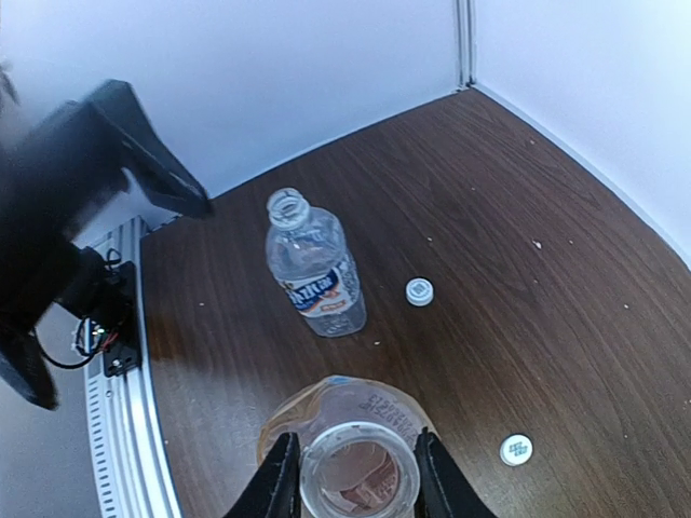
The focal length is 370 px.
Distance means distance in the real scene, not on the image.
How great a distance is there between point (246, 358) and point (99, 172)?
311mm

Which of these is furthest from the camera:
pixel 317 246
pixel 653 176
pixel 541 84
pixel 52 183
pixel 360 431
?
pixel 541 84

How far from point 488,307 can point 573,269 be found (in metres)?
0.125

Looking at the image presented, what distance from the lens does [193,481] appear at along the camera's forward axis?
330 millimetres

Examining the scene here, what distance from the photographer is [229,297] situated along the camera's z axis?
46.8 centimetres

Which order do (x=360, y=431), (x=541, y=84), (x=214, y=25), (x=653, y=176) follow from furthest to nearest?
1. (x=541, y=84)
2. (x=214, y=25)
3. (x=653, y=176)
4. (x=360, y=431)

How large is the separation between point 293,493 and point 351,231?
42.4 centimetres

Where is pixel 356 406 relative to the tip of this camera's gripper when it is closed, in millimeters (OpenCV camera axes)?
(0, -9, 14)

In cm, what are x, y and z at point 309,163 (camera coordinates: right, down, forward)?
(-6.9, -15.5, 59.4)

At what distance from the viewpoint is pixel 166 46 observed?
16.78 inches

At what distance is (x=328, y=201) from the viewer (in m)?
0.532

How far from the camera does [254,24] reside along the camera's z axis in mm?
463

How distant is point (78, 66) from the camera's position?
0.375 meters

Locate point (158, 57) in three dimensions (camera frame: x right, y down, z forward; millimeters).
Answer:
(-282, -292, 432)

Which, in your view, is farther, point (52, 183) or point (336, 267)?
point (336, 267)

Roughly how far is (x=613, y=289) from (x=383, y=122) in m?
0.462

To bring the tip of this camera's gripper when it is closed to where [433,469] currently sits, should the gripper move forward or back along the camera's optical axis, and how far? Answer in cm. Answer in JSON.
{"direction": "back", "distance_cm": 2.1}

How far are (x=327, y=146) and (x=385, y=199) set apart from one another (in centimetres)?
17.2

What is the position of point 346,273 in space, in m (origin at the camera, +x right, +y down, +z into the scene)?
(-0.004, 0.014, 0.319)

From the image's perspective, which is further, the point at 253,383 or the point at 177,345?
the point at 177,345

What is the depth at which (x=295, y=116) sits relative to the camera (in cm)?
60.9

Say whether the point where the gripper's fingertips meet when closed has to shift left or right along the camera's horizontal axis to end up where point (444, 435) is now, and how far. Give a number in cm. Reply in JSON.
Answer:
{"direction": "right", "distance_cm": 9.0}

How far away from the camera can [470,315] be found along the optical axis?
15.36 inches

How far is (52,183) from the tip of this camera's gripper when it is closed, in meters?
0.158

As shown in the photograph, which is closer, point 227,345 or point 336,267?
point 336,267

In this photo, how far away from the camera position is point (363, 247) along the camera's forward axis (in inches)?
18.57

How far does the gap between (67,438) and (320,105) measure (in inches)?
26.92
